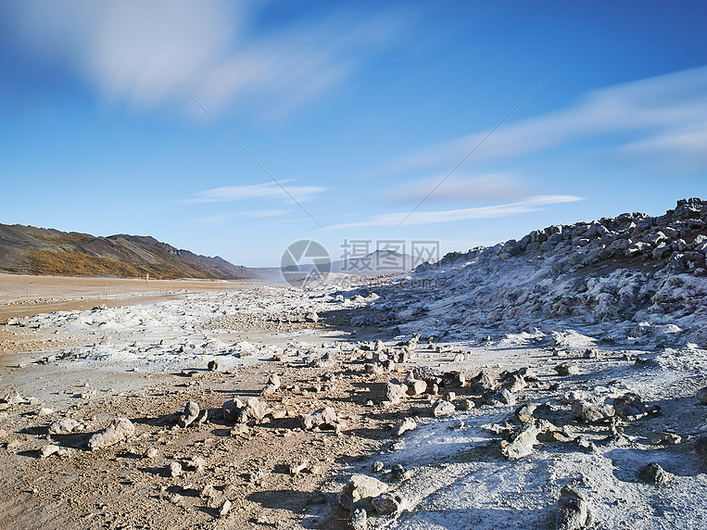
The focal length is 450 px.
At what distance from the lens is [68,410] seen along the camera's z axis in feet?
21.2

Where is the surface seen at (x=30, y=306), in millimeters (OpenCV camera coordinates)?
(-15364, 1970, 21770)

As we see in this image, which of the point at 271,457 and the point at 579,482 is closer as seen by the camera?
the point at 579,482

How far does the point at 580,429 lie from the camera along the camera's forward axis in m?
4.78

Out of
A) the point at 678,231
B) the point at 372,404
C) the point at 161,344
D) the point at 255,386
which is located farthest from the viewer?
the point at 678,231

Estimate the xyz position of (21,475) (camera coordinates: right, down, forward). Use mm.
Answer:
(-3266, 2079, 4512)

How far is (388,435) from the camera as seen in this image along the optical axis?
17.5 feet

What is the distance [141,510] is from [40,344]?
33.0ft

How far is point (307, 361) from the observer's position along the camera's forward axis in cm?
929

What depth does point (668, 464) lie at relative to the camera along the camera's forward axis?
3755mm

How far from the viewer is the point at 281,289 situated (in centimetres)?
3077

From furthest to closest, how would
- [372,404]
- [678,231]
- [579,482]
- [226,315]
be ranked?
1. [226,315]
2. [678,231]
3. [372,404]
4. [579,482]

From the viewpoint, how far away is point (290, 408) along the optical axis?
6371 mm

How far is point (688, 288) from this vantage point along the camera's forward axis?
1009 cm

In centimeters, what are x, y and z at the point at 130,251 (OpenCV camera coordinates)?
(-3933, -233, 8048)

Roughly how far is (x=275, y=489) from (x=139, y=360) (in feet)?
21.3

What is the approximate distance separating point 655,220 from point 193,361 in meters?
15.9

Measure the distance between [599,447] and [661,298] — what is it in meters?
7.86

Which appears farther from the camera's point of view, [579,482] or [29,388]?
[29,388]

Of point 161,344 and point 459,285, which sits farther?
point 459,285

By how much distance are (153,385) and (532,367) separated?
258 inches

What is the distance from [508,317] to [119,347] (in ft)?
33.8

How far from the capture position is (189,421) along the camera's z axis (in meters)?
5.71
